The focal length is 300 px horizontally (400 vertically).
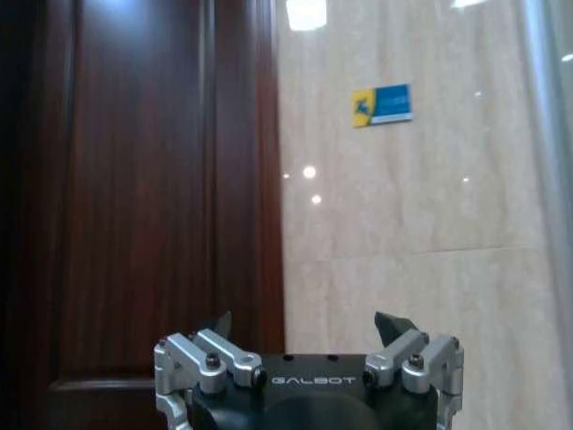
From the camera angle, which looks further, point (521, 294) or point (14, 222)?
point (14, 222)

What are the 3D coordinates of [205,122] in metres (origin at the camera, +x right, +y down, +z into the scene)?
(-0.207, -0.178, 0.776)

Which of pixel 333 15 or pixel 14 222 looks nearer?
pixel 333 15

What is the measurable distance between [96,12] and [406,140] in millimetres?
881

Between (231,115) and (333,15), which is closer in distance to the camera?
(333,15)

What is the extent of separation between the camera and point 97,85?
2.719 ft

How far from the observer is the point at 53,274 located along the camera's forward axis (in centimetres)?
77.0

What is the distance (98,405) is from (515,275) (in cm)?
92.2

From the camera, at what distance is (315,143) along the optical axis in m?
0.64

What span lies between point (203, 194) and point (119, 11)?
48.3 centimetres

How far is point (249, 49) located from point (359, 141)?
1.172 feet

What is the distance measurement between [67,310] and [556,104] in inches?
44.13

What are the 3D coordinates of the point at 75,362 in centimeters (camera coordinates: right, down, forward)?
(-51.6, 27.1, 73.2)

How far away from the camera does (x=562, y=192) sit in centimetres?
54.7

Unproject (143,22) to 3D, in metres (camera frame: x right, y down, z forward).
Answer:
(-0.397, -0.400, 0.841)

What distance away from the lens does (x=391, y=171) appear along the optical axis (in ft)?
2.00

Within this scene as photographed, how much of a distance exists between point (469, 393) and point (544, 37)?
52.8 centimetres

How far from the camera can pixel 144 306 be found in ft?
2.40

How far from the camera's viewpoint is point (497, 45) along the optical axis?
0.62 m

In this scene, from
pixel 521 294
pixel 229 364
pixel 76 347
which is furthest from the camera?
pixel 76 347

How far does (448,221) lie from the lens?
1.921ft

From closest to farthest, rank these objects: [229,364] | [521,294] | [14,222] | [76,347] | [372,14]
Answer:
[229,364], [521,294], [372,14], [76,347], [14,222]

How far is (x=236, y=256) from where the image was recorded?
2.355 ft
